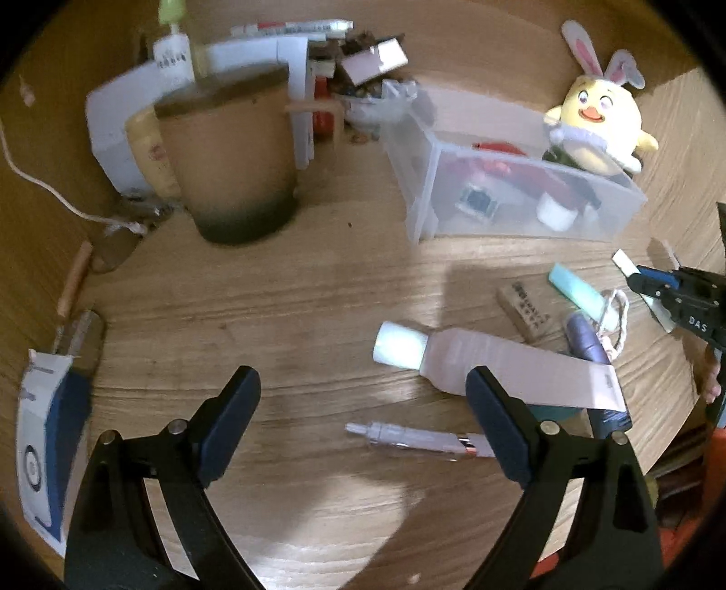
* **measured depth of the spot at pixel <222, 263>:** 18.0 cm
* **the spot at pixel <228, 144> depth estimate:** 12.5 cm
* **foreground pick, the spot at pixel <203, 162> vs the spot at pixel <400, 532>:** The spot at pixel <400, 532>
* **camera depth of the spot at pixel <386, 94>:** 21.5 cm
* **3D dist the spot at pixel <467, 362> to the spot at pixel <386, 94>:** 24.0 cm
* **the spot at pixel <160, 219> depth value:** 20.5 cm
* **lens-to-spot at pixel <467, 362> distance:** 12.5 cm
